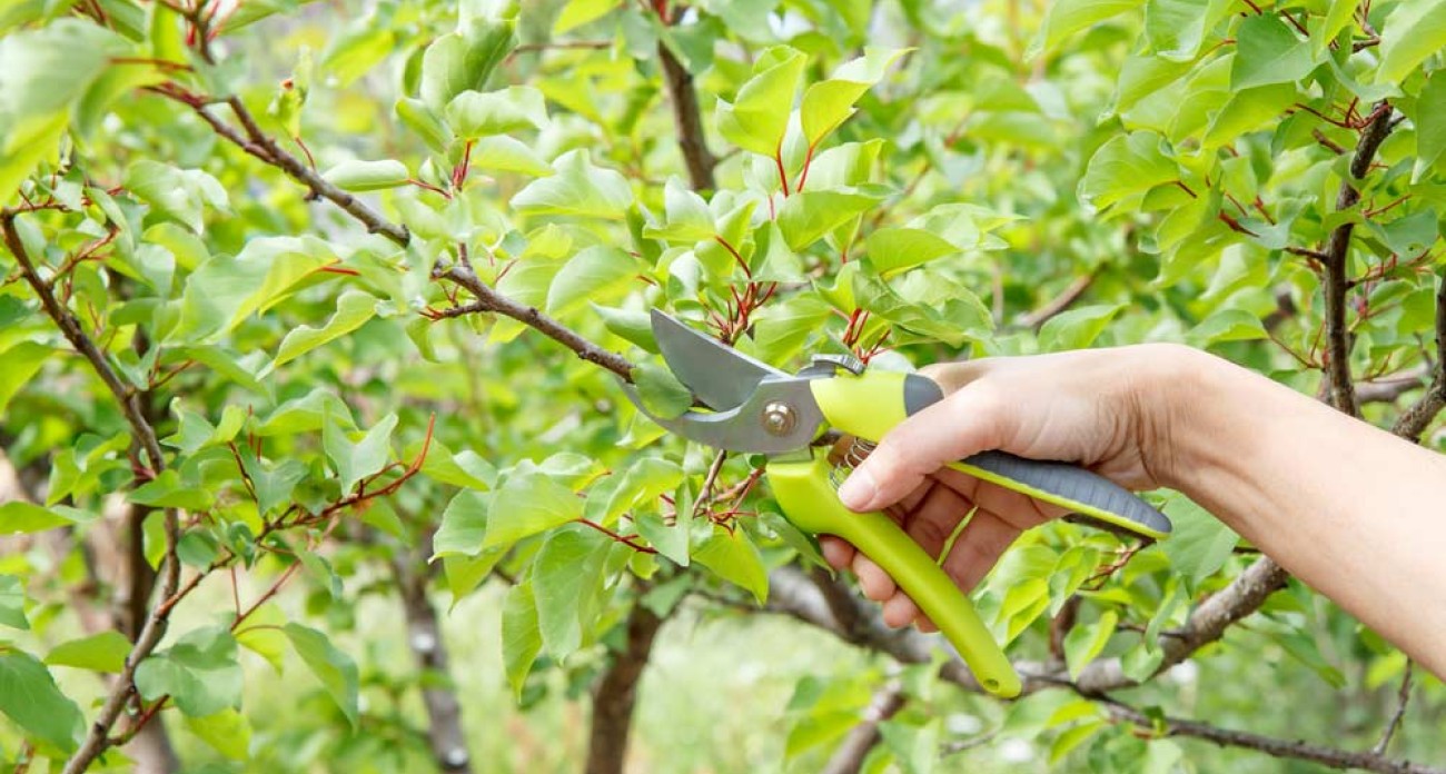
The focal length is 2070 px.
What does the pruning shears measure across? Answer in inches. 2.6 in
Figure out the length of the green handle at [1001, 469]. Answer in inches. 5.6 in
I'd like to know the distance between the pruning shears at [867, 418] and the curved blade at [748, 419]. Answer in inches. 1.7 in
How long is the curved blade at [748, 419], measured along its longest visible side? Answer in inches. 2.7 in
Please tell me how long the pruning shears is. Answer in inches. 8.0 in
